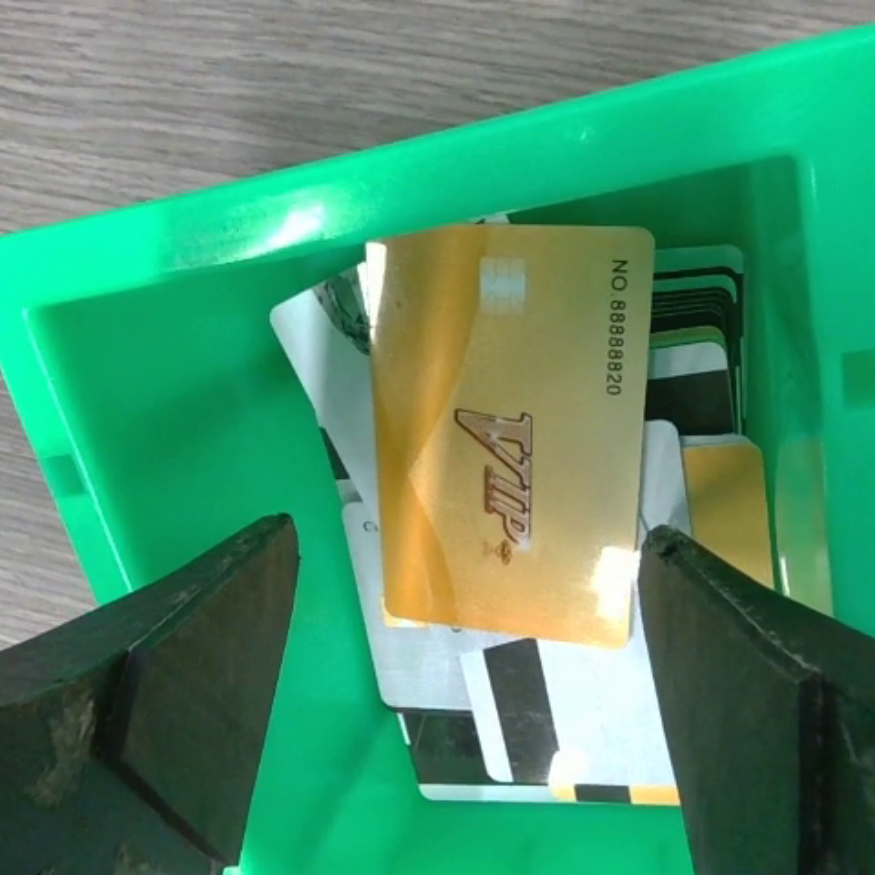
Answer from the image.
**If the image were rotated by two quarter turns, would the bin located at (742, 154) sit on the left or right?**
Left.

**Is the bin located at (742, 154) closer to the image's right edge than to its left edge?**
Yes.

